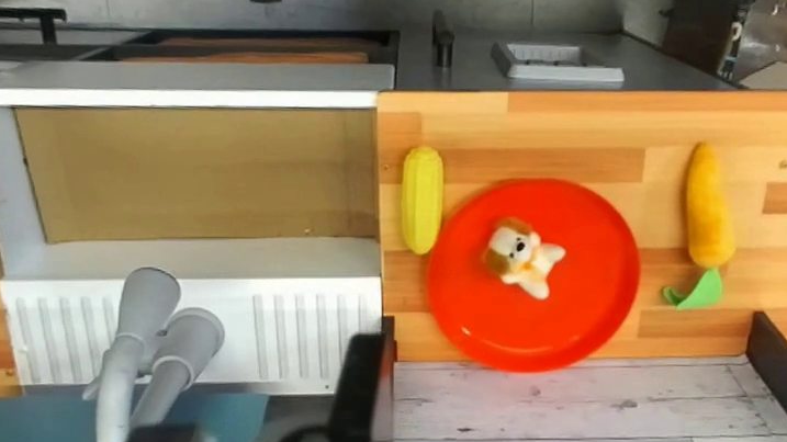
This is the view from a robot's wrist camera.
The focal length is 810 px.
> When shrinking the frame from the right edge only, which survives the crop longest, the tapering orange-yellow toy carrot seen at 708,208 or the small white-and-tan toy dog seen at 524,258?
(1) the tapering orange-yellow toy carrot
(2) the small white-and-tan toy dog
(2) the small white-and-tan toy dog
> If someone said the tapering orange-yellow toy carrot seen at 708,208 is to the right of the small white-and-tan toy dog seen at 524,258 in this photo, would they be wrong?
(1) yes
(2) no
(2) no
